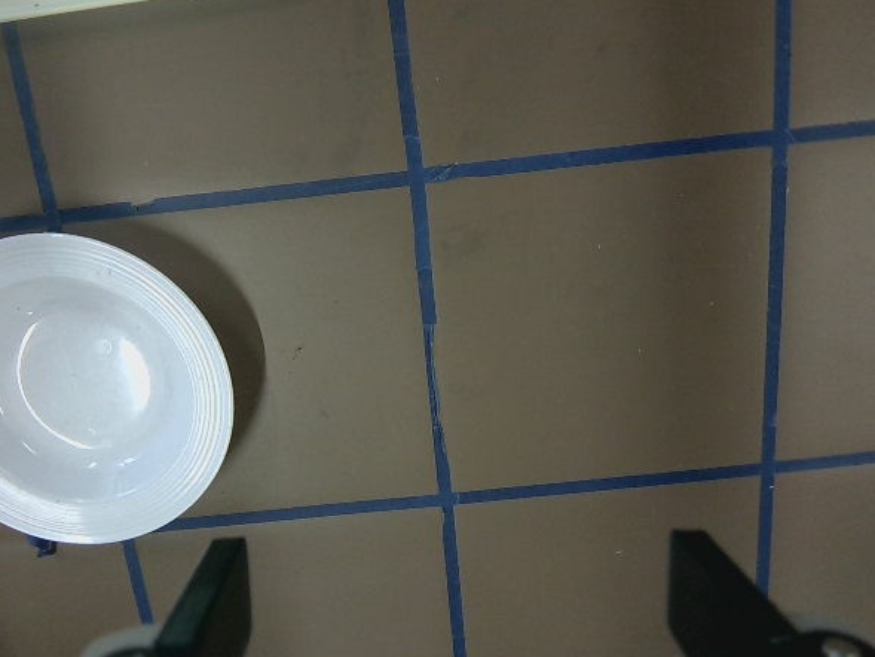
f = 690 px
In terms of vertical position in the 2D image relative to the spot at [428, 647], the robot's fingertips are further up.
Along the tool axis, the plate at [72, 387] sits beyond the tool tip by 0.325 metres.
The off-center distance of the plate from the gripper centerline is 0.248 metres left.
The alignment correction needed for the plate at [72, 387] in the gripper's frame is 0.248 metres left and 0.034 metres down.
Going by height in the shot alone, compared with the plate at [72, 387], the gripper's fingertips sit lower.
